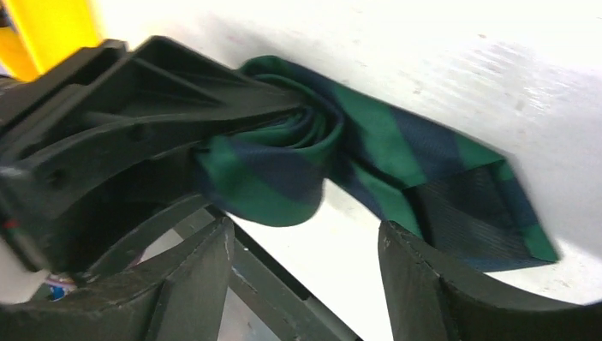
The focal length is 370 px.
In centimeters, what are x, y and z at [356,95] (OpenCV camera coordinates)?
(2.6, -3.4, 17.2)

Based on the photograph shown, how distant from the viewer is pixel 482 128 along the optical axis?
0.454 ft

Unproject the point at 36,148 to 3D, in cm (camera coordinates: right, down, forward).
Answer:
(-8.9, -0.7, 12.6)

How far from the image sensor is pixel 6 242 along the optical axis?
0.140m

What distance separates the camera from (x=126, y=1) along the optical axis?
0.984ft

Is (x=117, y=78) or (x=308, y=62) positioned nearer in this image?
(x=117, y=78)

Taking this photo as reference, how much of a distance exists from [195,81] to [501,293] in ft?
0.531

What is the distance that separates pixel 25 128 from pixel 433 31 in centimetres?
14.8

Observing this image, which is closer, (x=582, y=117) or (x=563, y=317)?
(x=563, y=317)

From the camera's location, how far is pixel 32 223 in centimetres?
13.4

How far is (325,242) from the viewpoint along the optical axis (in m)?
0.262

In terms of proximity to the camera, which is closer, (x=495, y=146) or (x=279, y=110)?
(x=495, y=146)

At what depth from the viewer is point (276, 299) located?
0.391 meters

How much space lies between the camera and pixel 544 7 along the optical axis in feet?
0.351

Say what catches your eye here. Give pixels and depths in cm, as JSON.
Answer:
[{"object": "coil", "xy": [272, 160], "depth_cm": 15.7}]

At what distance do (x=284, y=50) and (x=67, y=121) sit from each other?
106 mm

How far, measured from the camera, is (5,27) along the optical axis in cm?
55.9
